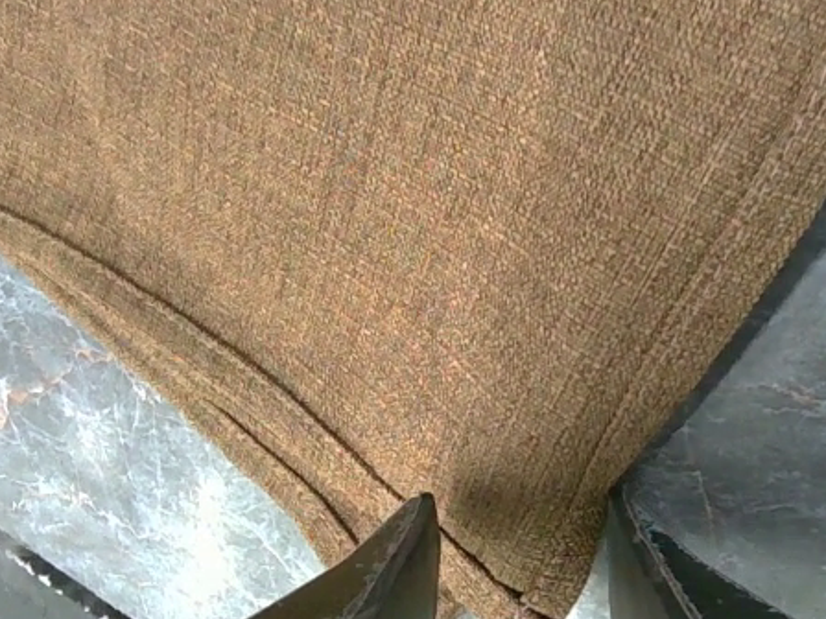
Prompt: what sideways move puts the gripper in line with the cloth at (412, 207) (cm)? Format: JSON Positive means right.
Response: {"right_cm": -2.1}

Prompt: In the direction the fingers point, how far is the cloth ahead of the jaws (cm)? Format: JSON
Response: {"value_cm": 4.5}

